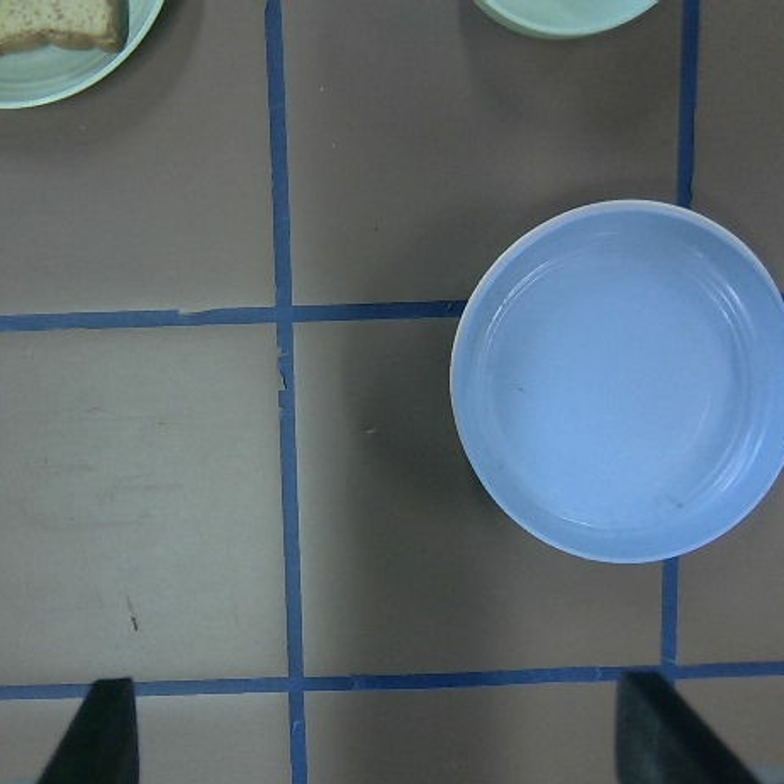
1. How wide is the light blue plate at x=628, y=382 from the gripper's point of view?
196 mm
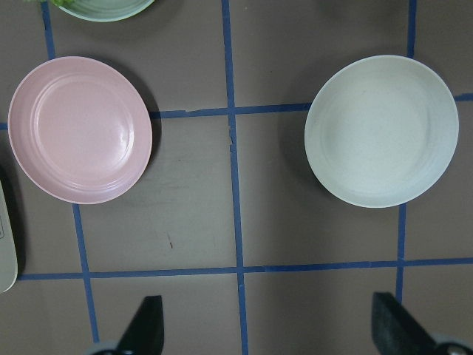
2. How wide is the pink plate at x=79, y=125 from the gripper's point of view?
198 mm
